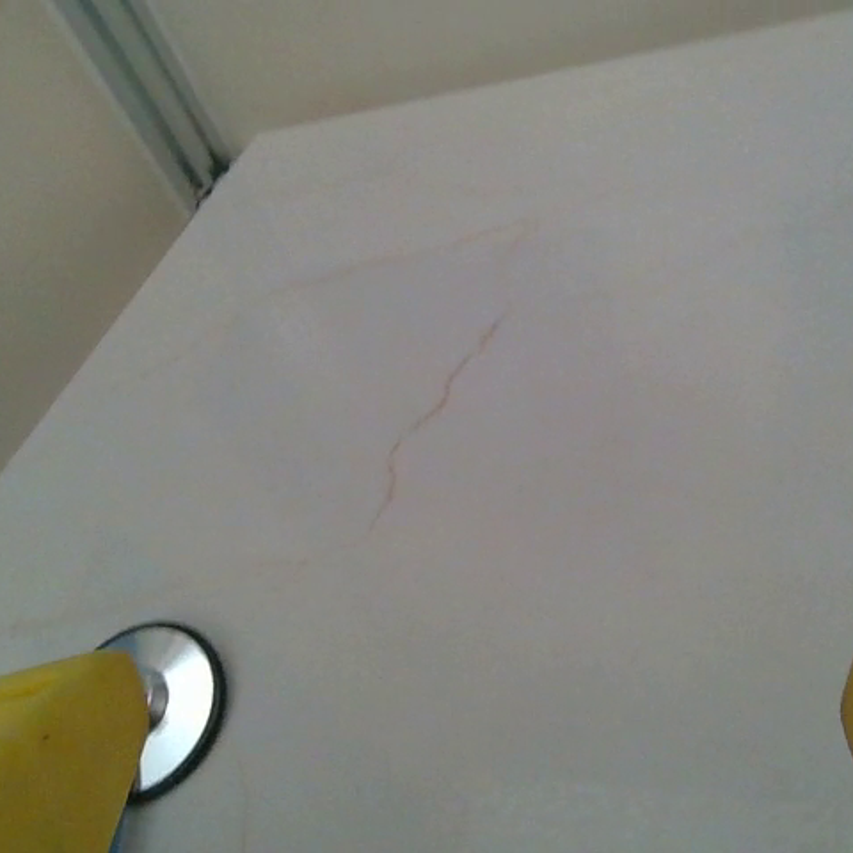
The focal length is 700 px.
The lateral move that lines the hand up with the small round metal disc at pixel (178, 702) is 8.2 cm left.
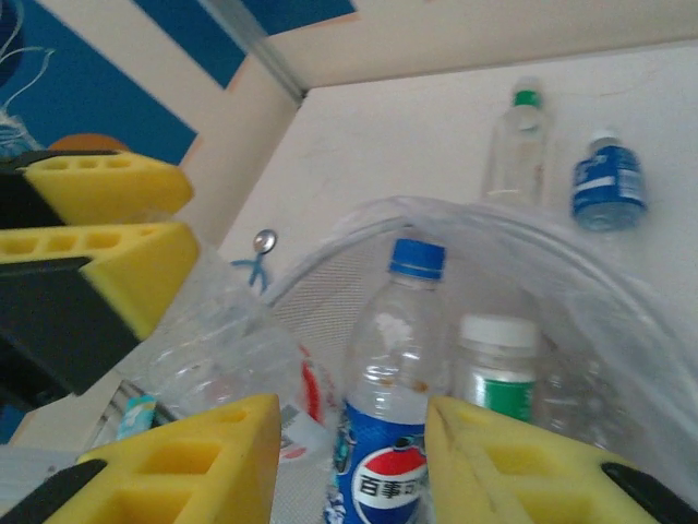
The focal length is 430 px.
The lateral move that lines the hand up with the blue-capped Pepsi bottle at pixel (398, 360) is 2.5 cm right.
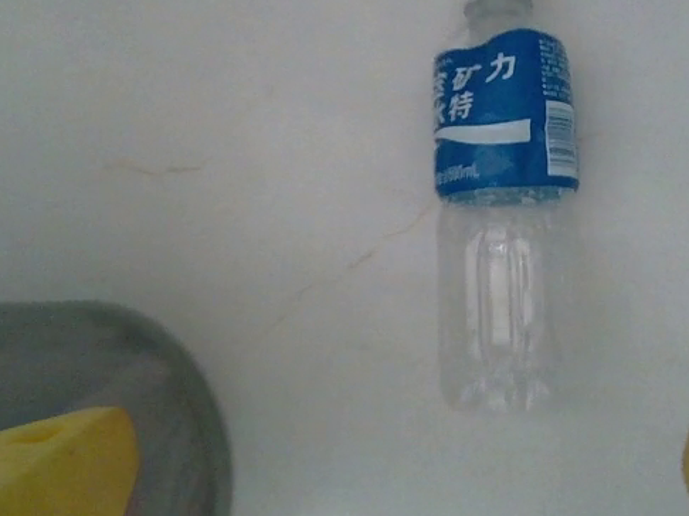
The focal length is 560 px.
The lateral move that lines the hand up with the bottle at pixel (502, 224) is 4.9 cm right.
